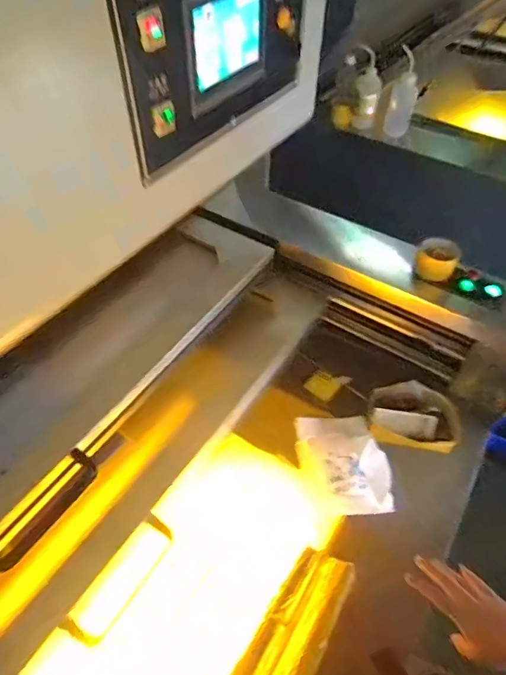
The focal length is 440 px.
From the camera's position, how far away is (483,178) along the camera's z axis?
135.4 centimetres

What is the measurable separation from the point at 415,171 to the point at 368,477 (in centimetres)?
100.4

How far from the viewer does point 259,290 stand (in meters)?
1.053

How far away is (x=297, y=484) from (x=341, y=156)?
1.073 meters

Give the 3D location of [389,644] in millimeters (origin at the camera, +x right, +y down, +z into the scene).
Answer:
(206, 463, 658)

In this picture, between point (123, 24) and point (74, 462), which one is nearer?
point (123, 24)

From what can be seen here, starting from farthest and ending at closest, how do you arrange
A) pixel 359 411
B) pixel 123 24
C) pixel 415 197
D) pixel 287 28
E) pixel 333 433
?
pixel 415 197, pixel 359 411, pixel 333 433, pixel 287 28, pixel 123 24

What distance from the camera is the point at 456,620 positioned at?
610mm

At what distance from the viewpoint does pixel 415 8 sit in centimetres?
155.9

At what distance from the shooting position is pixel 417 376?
102.7 centimetres

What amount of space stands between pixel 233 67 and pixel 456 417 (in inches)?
33.88

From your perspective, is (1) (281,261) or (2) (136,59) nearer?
(2) (136,59)

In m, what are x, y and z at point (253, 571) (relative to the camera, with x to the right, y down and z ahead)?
(0.002, 0.454, 0.847)

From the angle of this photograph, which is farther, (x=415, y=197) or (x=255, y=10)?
(x=415, y=197)

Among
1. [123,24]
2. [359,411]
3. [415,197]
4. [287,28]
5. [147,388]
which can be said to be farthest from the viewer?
[415,197]

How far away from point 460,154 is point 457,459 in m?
0.906

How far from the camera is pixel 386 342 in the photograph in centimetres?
103.2

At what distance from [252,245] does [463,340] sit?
52.4 centimetres

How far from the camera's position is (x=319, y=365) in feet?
3.588

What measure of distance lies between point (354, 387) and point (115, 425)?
22.88 inches

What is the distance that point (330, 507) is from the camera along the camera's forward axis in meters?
0.916

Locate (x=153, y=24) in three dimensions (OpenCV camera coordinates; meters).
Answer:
(-0.113, -0.353, 0.492)

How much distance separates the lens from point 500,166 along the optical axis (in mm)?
1311
